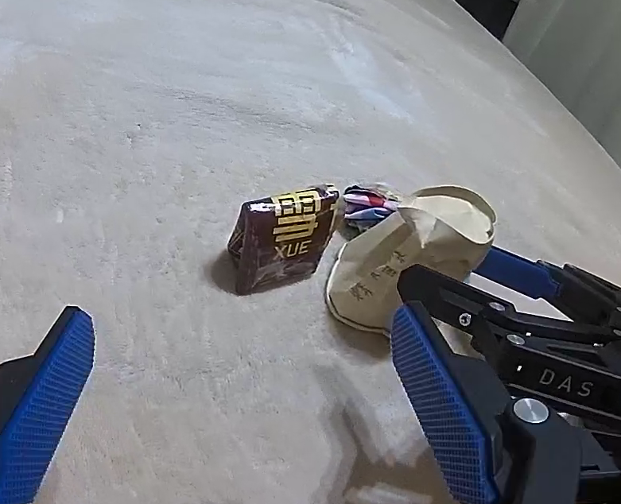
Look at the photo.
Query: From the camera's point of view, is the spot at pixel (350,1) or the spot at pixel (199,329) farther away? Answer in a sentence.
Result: The spot at pixel (350,1) is the more distant one.
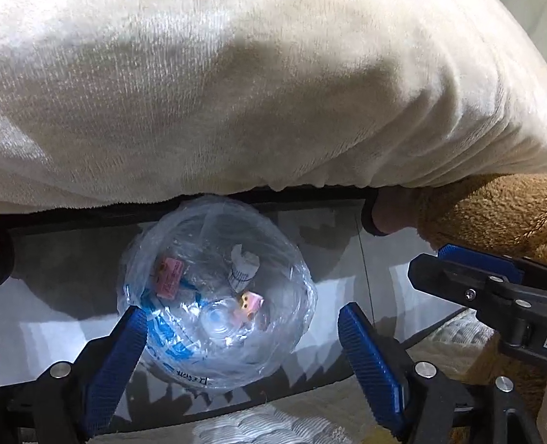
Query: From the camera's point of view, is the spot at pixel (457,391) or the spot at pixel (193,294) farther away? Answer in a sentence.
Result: The spot at pixel (193,294) is the more distant one.
